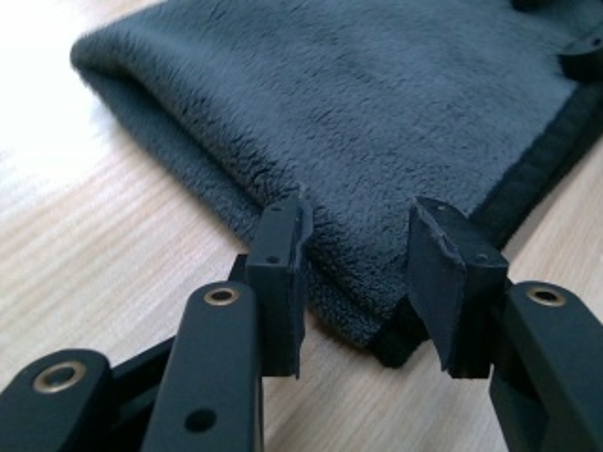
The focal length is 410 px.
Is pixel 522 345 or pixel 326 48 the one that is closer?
pixel 522 345

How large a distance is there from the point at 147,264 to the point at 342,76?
0.308 ft

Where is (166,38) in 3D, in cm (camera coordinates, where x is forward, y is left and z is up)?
(14.7, 4.8, 6.7)

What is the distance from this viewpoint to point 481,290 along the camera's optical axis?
71mm

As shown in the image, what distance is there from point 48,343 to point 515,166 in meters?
0.156

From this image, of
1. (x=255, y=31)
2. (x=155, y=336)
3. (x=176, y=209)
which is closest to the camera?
(x=155, y=336)

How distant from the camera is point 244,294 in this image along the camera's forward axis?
0.232 ft

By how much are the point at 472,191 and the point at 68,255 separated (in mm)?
125

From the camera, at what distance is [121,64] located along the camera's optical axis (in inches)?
5.77

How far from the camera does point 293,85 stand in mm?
144

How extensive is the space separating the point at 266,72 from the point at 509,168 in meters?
0.092

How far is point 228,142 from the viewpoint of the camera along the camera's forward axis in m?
0.132

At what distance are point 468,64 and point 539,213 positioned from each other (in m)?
0.068

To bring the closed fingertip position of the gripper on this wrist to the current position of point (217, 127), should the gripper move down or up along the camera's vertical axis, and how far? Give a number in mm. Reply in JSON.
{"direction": "up", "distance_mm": 34}

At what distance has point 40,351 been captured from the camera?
0.364 feet

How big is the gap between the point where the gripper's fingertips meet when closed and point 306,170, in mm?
23

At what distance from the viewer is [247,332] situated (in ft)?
0.203

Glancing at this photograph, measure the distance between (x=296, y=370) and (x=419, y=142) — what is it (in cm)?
8.9

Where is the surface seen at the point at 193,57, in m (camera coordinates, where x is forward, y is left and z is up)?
(0.143, 0.037, 0.059)

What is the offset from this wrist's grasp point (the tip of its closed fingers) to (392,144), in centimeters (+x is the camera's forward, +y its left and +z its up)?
(2.1, -1.6, 2.9)

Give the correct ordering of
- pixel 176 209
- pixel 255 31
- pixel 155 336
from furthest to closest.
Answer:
pixel 255 31 > pixel 176 209 > pixel 155 336

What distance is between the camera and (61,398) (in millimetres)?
54

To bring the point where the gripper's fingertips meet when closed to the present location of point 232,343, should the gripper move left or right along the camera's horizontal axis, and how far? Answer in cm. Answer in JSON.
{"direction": "left", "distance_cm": 2.4}

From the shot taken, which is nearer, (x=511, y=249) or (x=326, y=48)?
(x=511, y=249)

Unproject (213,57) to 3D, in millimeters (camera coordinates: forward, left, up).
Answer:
(145, 31, 59)

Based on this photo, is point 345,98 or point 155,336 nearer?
point 155,336

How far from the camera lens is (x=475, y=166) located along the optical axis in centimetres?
13.2
